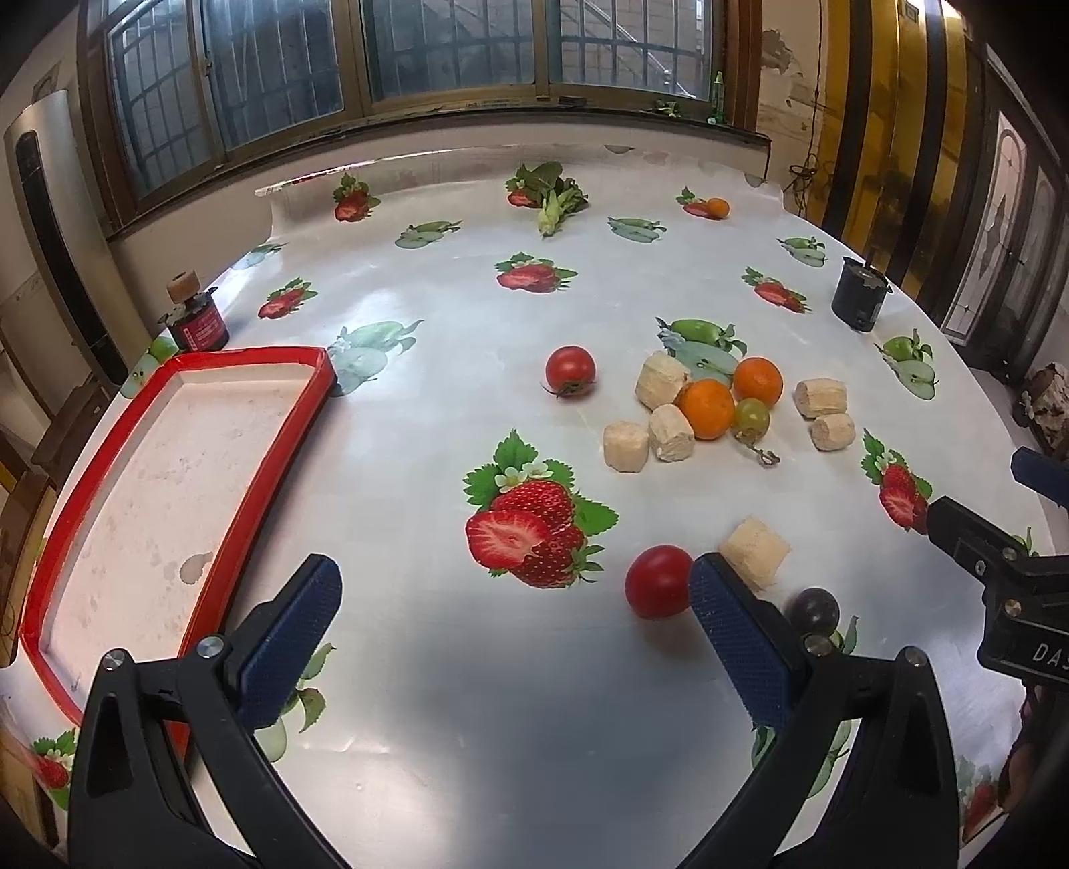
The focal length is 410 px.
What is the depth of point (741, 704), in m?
0.132
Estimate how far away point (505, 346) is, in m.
0.297
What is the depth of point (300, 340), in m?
0.326
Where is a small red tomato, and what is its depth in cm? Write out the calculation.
Position in the image: (569, 366)
Edges: (570, 345), (570, 396)
Size in the image = 396 − 345 = 51 px
Physical size ≈ 3.1 cm
Depth = focal length × physical size / size in the image = 410 × 3.1 / 51 = 24.9 cm
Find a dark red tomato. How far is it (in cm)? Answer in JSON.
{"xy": [655, 586], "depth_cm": 15.3}
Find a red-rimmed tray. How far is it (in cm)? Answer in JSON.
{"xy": [209, 438], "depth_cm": 24.7}
